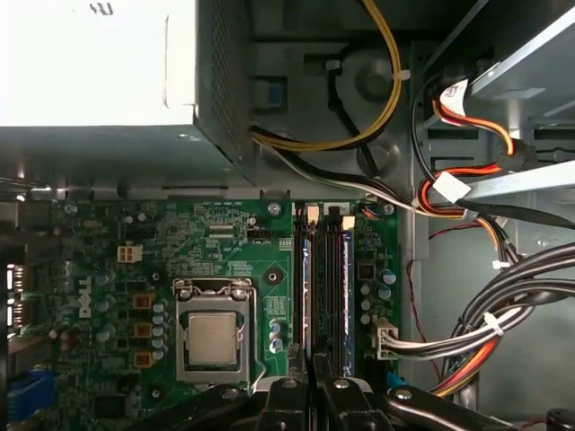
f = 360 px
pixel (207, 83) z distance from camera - 9.9 cm
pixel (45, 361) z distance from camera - 22.6 cm
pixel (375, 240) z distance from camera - 22.7 cm
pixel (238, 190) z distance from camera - 23.4 cm
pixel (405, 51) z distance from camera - 23.2 cm
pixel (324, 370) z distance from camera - 12.0 cm
